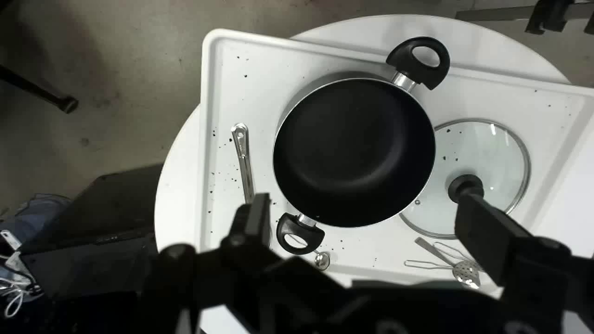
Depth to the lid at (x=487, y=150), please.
It's roughly 62.2cm from the lens.
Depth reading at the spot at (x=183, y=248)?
The spot at (x=183, y=248) sits about 11.0cm away.
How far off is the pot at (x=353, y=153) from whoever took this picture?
Somewhere near 63.4cm.
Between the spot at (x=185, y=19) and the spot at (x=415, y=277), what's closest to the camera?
The spot at (x=415, y=277) is closer to the camera.
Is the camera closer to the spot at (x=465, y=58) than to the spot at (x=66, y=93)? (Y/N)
Y
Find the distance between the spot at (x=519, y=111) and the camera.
Somewhere near 59.1cm.
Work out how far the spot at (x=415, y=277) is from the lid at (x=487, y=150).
Estimated: 30.9cm.
